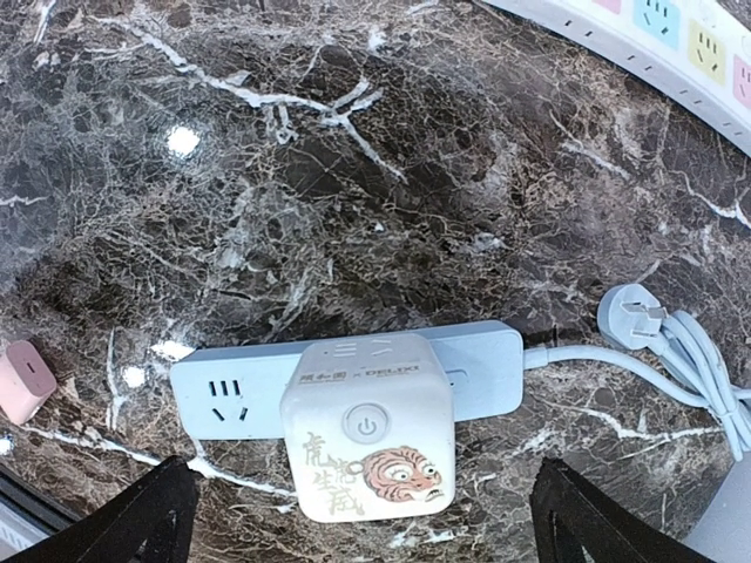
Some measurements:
If a torch held at the camera lights two identical objects, which ends up lit more weakly, the white cube plug at pixel x=366, y=428 or the pale blue power strip at pixel x=229, y=393?

the pale blue power strip

Moving the white cube plug at pixel x=366, y=428 only sideways to close the gap with the pale blue power strip at pixel x=229, y=393, does it go left or right?

left

Towing the pale blue power strip at pixel x=229, y=393 and the white cube plug at pixel x=366, y=428 away from the lens together, is the white cube plug at pixel x=366, y=428 the trailing one?

yes

Would pushing the pale blue power strip at pixel x=229, y=393 toward the gripper mean moving it rightward in the camera's view?

yes

